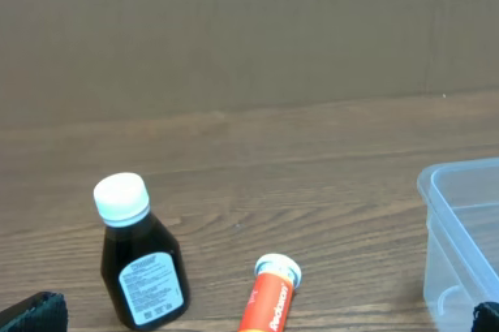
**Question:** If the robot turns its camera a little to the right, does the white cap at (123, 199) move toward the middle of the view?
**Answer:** no

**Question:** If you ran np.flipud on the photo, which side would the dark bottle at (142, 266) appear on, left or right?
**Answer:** left

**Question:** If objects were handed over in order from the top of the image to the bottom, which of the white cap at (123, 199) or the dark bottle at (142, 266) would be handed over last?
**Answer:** the dark bottle

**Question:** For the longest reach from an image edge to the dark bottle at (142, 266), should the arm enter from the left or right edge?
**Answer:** right

